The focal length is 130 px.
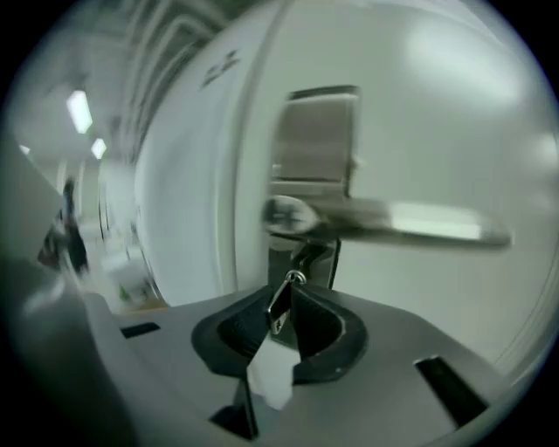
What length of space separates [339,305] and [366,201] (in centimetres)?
8.8

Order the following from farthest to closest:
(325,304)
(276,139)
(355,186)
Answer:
1. (276,139)
2. (355,186)
3. (325,304)

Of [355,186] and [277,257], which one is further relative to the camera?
[277,257]

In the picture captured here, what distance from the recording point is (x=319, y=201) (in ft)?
0.39

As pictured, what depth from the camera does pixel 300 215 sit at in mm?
129

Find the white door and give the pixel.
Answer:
(454, 105)

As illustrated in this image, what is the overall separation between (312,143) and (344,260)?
117mm

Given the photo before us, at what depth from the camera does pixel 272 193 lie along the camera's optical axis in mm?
144

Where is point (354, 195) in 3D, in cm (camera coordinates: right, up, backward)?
(6.5, 2.3, -10.8)

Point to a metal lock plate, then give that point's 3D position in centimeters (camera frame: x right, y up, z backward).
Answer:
[319, 136], at (3.6, 8.0, -11.1)

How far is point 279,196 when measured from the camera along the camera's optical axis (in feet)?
0.45

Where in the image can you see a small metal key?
(279, 302)

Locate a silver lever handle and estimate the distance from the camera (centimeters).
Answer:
(393, 219), 9.7 centimeters

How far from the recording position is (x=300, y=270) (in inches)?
5.21

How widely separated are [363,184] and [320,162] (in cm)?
4.3

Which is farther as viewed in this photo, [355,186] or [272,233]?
[272,233]

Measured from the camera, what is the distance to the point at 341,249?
0.390 feet

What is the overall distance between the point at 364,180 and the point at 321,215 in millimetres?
50

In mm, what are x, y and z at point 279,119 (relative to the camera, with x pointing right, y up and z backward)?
(-1, 119, -132)

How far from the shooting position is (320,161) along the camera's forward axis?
0.371ft

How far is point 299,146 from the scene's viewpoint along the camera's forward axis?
0.12 m
